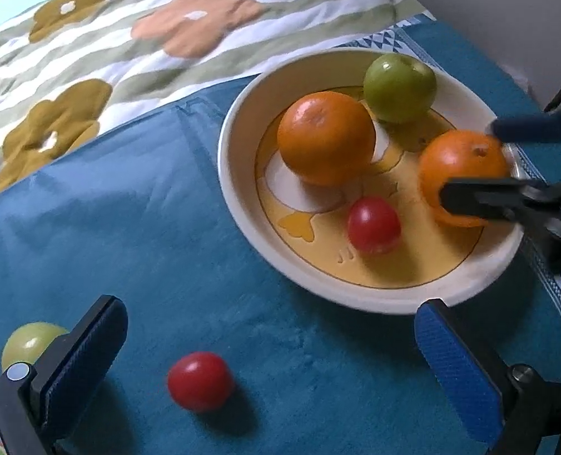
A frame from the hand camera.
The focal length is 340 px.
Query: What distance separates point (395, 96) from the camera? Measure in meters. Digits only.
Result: 0.205
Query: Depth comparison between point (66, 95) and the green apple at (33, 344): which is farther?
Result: point (66, 95)
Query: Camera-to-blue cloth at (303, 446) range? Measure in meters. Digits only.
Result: 0.153
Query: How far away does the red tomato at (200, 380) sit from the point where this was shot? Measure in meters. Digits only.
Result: 0.148
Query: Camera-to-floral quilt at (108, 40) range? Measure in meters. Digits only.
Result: 0.598
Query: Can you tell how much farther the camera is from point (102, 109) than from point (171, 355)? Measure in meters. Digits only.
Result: 0.342
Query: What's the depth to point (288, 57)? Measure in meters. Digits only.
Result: 0.561
